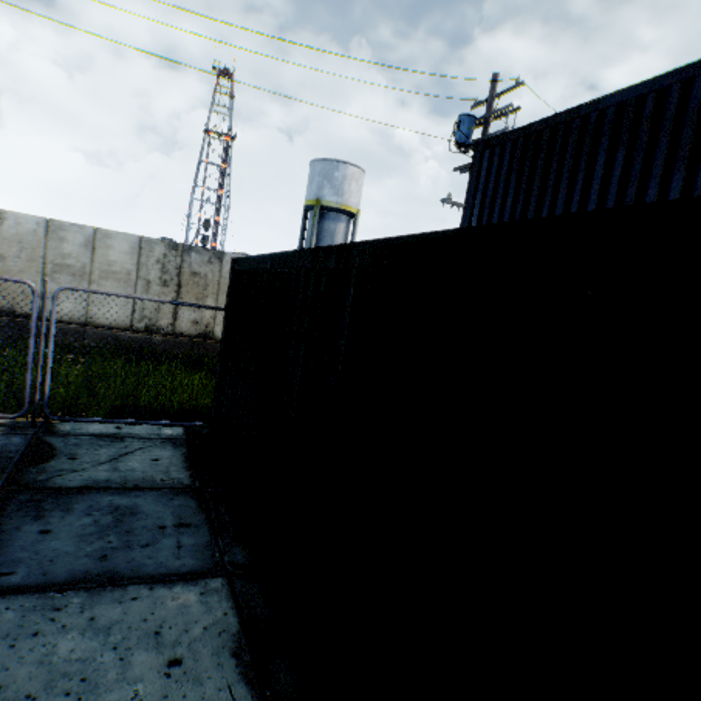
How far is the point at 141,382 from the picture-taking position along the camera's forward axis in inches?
427

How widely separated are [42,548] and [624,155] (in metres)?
7.96

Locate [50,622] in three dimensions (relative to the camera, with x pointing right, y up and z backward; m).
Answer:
(-2.14, -1.94, -3.53)

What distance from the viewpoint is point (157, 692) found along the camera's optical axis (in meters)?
3.06

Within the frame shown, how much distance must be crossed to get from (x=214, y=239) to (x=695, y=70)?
7935 cm

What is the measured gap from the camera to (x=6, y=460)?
6.18 metres

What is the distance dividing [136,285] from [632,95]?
45.2 ft

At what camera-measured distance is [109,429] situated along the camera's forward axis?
7.96 m

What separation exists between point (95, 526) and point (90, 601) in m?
1.24

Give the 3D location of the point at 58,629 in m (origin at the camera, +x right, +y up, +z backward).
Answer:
(-2.05, -1.96, -3.48)

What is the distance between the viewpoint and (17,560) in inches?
165

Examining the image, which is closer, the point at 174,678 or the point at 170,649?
the point at 174,678

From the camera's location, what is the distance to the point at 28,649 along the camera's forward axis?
326 cm

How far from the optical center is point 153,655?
3360 millimetres

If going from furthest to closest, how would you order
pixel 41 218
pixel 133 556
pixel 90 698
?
1. pixel 41 218
2. pixel 133 556
3. pixel 90 698

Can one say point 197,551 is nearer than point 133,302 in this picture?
Yes

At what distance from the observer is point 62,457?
6544mm

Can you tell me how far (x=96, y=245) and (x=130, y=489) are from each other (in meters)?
11.4

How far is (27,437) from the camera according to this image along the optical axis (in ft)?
23.2

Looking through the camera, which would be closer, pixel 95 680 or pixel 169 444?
pixel 95 680

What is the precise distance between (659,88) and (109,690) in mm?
8146

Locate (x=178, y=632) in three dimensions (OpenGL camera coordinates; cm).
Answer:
(-126, -208, -362)

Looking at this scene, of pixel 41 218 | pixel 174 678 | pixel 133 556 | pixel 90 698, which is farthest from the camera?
pixel 41 218
